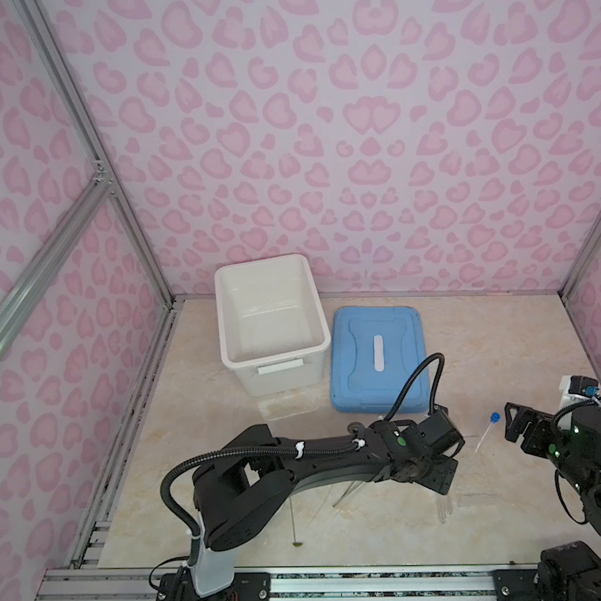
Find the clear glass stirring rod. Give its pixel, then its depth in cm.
(325, 499), 86.3 cm
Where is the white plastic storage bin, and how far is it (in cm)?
(272, 328), 115.4 cm
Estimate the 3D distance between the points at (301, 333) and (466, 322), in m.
0.46
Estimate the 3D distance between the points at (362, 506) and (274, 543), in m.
0.19
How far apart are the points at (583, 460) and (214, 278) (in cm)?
85.9
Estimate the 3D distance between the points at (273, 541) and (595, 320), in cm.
100.0
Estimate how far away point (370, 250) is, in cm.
115.2
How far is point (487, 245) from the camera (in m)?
1.14
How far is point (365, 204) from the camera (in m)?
1.05
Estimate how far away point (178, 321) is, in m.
1.19
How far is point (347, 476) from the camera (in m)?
0.57
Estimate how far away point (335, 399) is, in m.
1.00
